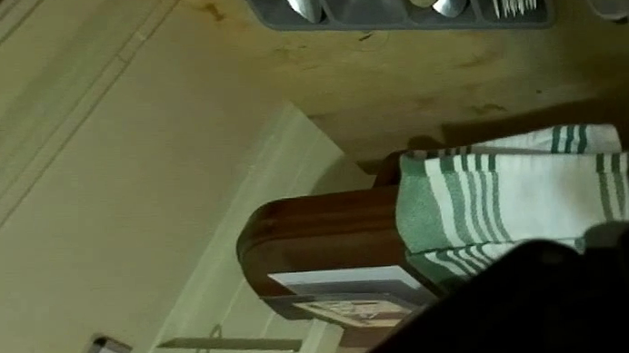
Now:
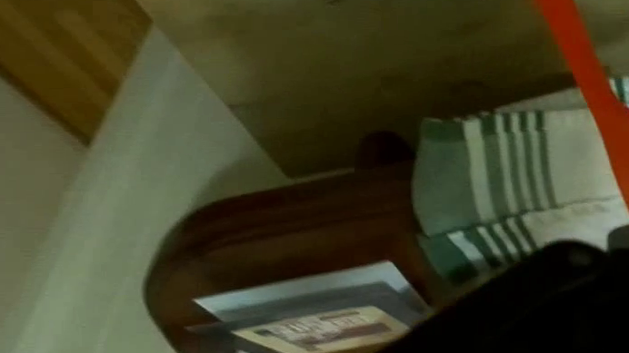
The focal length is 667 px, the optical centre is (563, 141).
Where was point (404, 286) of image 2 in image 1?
[416, 284]
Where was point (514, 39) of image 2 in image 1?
[520, 71]
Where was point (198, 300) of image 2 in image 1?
[271, 276]
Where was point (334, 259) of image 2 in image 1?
[355, 259]
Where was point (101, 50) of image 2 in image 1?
hidden
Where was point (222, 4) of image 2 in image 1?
[281, 40]
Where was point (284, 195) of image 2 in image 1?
[315, 203]
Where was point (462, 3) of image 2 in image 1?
[466, 40]
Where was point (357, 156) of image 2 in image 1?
hidden
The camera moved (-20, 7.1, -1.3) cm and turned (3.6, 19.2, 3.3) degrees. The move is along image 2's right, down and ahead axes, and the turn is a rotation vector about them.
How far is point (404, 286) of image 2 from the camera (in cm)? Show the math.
Same point in image 1: (416, 284)
Lens distortion: small
With the camera's turn undone = (416, 284) rotated by (-3.6, -19.2, -3.3) degrees = (159, 370)
Shift in x = 159 - 404 = -245 px
Pixels from centre = 159 - 563 = -404 px
Depth = (focal length × move right - pixels from centre × move ahead) / shift = (667 × (-20) - (-404) × (-1.3)) / (-245) = (-13340 - 525.2) / (-245) = -13865.2 / (-245) = 56.6 cm
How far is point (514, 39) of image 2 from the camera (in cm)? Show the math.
Same point in image 1: (520, 71)
Lens distortion: small
With the camera's turn undone = (520, 71) rotated by (-3.6, -19.2, -3.3) degrees = (279, 119)
Shift in x = 279 - 514 = -235 px
Pixels from centre = 279 - 563 = -284 px
Depth = (focal length × move right - pixels from centre × move ahead) / shift = (667 × (-20) - (-284) × (-1.3)) / (-235) = (-13340 - 369.2) / (-235) = -13709.2 / (-235) = 58.3 cm
